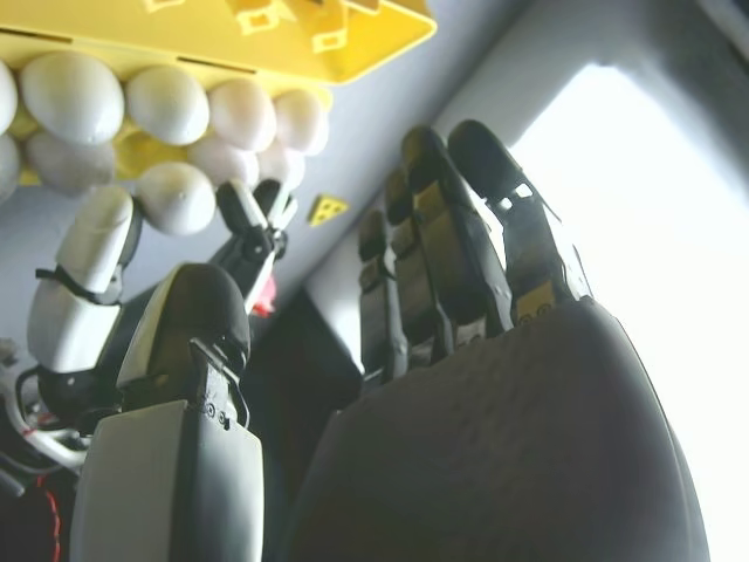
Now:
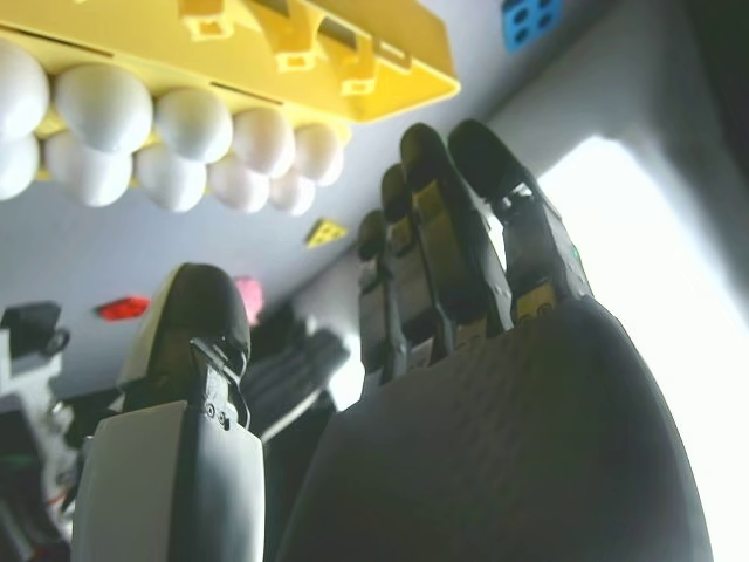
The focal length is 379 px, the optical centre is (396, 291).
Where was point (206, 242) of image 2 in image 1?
[207, 233]
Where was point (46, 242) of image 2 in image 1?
[50, 252]
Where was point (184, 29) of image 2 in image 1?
[138, 2]
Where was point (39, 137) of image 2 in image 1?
[17, 138]
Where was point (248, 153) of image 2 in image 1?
[228, 130]
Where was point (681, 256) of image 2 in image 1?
[695, 180]
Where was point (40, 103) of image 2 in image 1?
[8, 101]
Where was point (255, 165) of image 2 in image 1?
[238, 141]
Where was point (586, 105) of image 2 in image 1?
[577, 32]
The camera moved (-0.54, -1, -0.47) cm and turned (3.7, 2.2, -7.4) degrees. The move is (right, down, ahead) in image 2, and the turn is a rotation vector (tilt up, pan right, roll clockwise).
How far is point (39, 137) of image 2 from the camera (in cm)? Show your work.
In image 1: (17, 138)
Lens distortion: too large to triangulate
Depth ≈ 18.3 cm
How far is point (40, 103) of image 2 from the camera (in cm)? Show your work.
In image 1: (8, 101)
Lens distortion: too large to triangulate
Depth ≈ 15.4 cm
